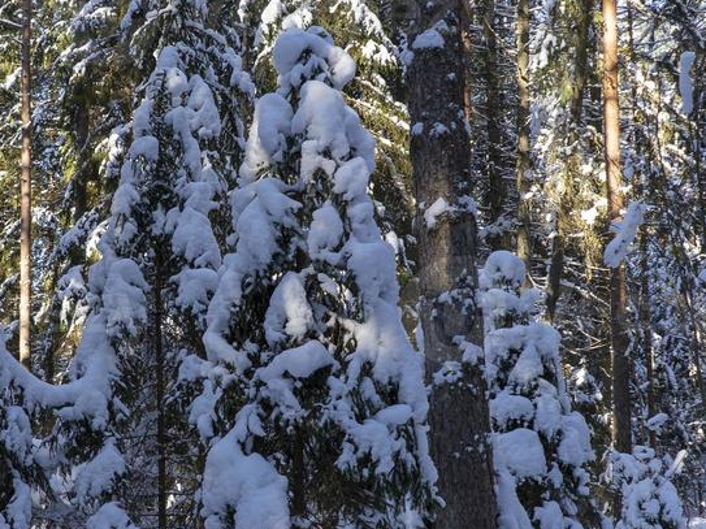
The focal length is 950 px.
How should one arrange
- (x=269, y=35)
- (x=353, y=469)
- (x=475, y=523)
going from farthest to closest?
(x=269, y=35) → (x=475, y=523) → (x=353, y=469)

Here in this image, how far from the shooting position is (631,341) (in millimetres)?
17467

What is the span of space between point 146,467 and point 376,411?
532 centimetres

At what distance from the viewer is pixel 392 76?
15790 millimetres

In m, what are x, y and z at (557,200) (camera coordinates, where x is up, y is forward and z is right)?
(1.05, 17.59, 3.44)

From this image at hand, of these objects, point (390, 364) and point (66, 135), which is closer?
point (390, 364)

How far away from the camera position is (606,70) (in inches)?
633

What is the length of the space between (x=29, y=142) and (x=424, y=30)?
404 inches

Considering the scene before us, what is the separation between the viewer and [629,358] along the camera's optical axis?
18.7m

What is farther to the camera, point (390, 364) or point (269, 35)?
point (269, 35)

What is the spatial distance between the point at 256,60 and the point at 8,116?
306 inches

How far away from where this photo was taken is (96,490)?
9.30 m

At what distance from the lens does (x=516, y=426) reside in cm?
1117

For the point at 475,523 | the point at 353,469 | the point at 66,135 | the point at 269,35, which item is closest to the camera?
the point at 353,469

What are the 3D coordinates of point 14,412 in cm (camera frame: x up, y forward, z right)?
(-148, 902, -337)

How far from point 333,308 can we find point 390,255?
0.47m

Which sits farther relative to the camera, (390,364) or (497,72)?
(497,72)

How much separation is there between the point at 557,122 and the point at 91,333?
1063cm

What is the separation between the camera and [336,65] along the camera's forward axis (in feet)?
20.5

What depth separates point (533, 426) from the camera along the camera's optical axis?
11.2 m

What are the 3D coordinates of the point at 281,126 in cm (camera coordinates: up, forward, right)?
(85, 609, -47)

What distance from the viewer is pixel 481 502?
8.09m

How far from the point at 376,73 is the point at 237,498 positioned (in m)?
10.9
